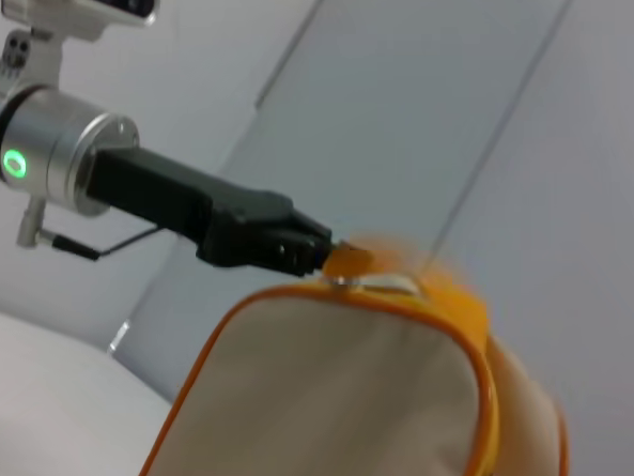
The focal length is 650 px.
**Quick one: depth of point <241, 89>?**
927 millimetres.

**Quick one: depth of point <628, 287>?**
592 millimetres.

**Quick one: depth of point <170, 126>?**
877 millimetres.

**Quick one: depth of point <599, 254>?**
616 millimetres.

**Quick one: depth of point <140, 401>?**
758 millimetres.

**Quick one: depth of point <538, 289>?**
634 millimetres.

